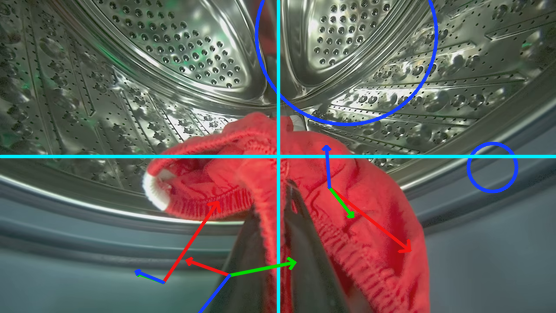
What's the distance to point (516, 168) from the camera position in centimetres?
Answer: Approximately 17.6cm
